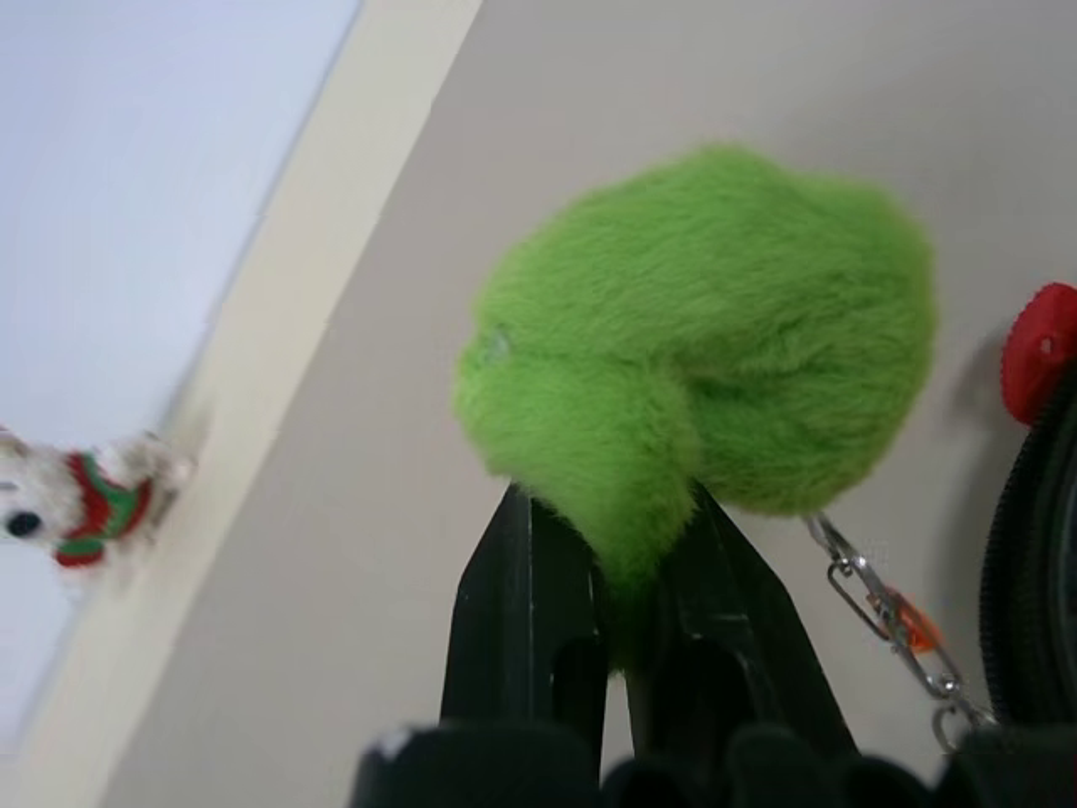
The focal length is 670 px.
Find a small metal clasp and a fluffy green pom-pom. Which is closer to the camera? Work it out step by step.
Small metal clasp: at (892, 630), depth ~ 12.8 cm
Fluffy green pom-pom: at (707, 339), depth ~ 6.9 cm
Compare the depths: 6.9 < 12.8
Closer: fluffy green pom-pom
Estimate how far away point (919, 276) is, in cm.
7.1
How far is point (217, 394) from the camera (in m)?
0.45
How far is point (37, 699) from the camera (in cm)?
52.3
